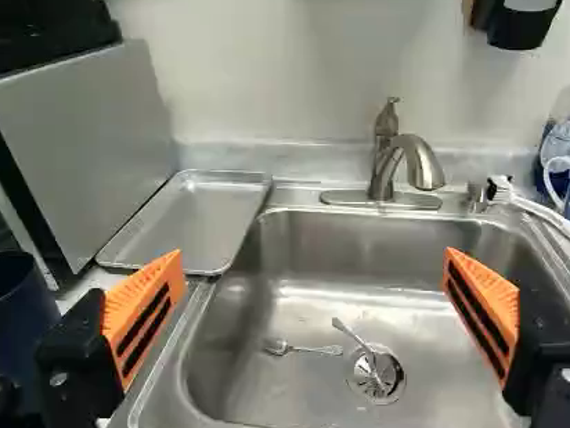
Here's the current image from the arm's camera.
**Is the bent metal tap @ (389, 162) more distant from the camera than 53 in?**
No

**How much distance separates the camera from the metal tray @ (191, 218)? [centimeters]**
It's roughly 69.6 cm from the lens.

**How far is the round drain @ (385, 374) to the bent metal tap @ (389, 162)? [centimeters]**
About 39.6 cm.

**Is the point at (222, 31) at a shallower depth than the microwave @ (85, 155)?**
No

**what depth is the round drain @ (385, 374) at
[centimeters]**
It's about 63.4 cm away.

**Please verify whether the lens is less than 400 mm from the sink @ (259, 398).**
No

